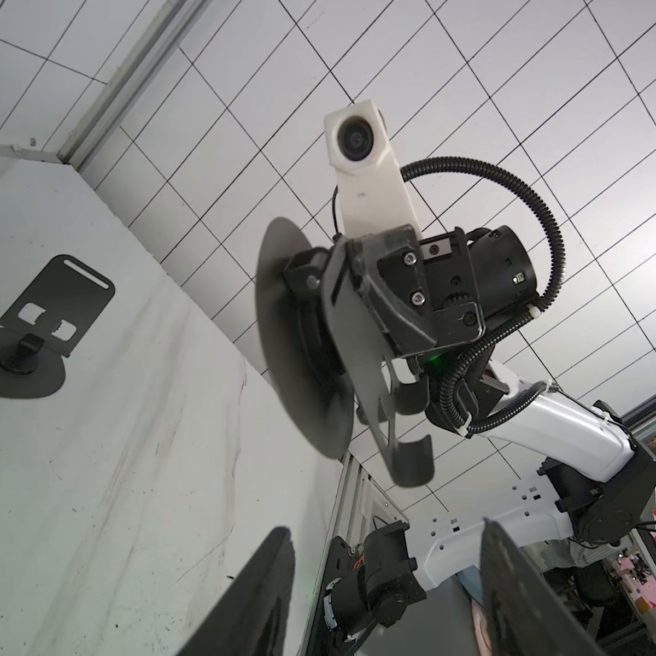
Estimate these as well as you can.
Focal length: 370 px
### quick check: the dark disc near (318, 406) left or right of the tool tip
left

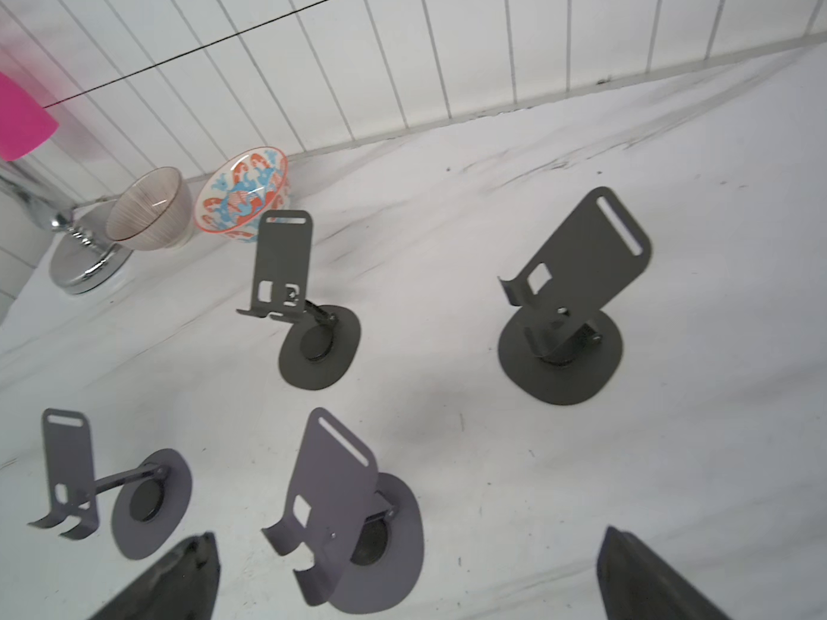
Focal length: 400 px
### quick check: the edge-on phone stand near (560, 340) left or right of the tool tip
right

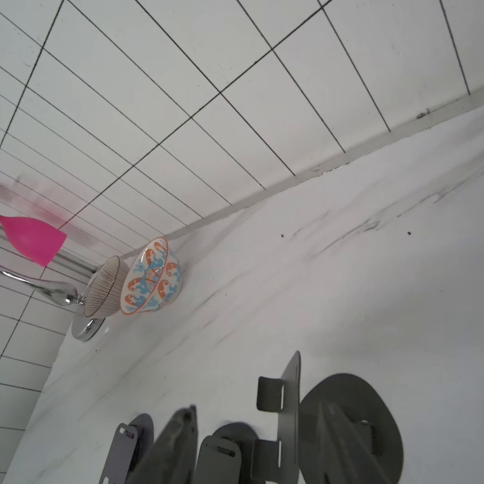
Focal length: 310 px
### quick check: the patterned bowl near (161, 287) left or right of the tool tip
left

